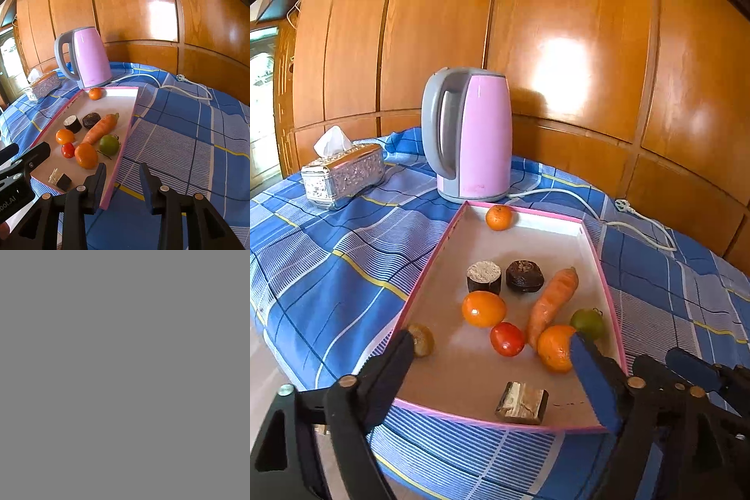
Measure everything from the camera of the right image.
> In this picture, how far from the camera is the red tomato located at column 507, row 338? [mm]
177 millimetres.
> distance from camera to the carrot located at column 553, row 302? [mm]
213 millimetres.
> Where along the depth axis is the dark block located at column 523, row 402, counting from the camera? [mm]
127 millimetres.
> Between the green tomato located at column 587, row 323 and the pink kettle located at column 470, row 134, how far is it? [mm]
313 millimetres.
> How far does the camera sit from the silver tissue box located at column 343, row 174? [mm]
366 millimetres.
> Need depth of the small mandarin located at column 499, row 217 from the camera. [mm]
326 millimetres.
